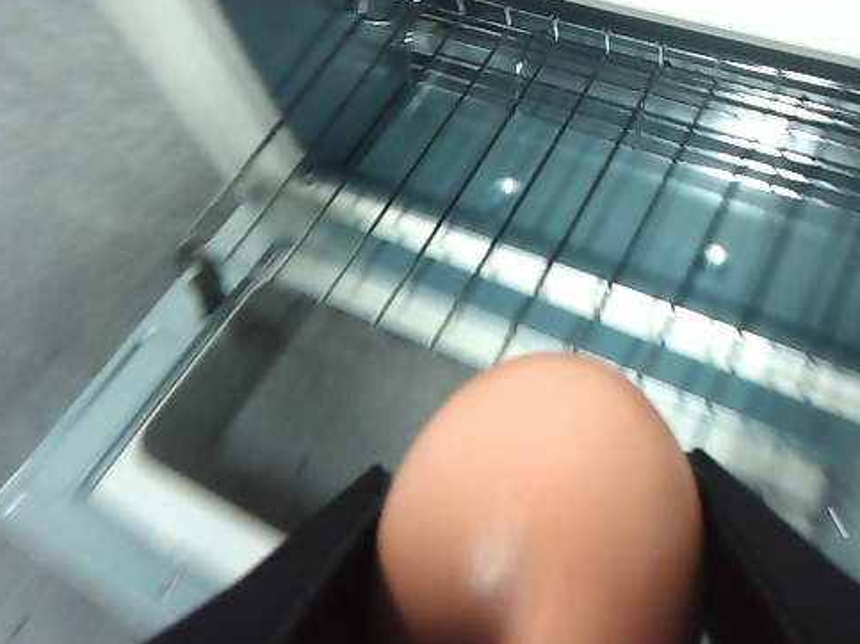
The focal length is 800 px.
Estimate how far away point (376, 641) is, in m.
0.099
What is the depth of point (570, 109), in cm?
39.0
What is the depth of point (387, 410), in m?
0.347
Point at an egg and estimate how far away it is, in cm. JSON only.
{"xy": [540, 541], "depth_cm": 9.0}
